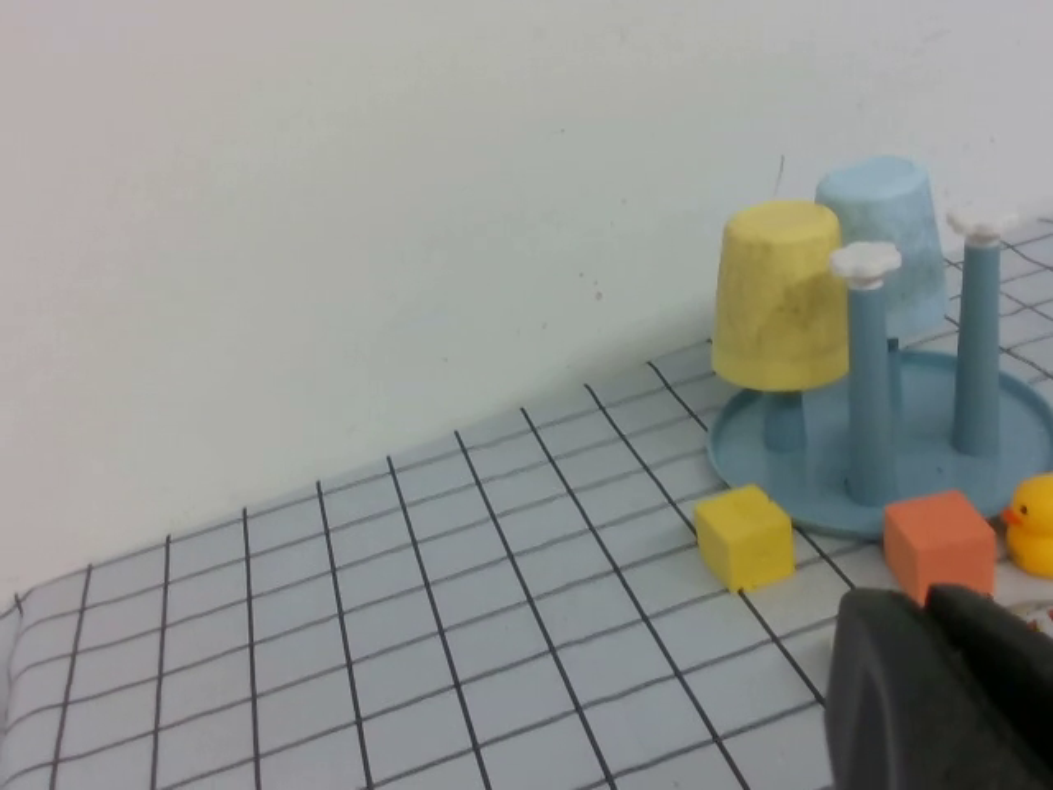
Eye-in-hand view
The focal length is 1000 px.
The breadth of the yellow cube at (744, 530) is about 47 mm.
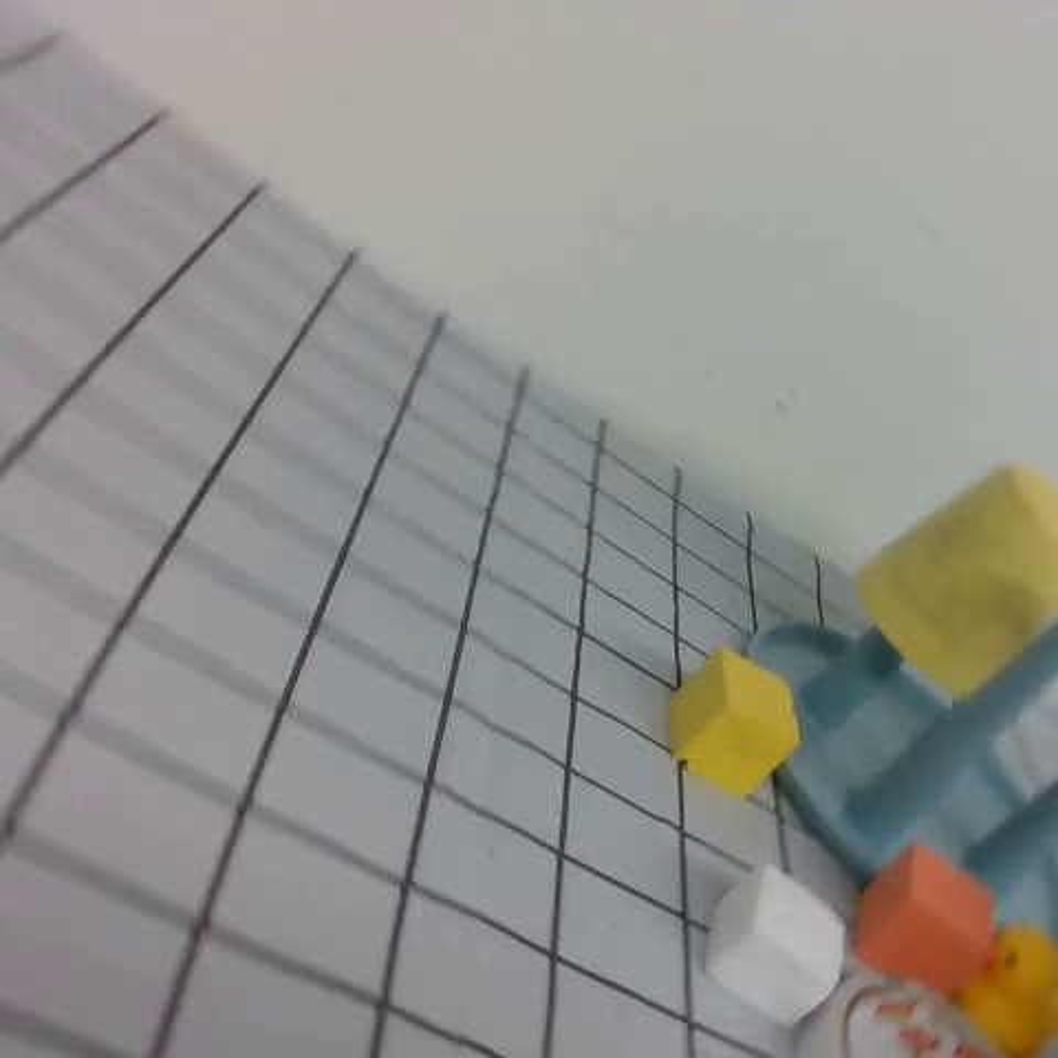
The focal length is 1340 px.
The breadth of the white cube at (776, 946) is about 44 mm.
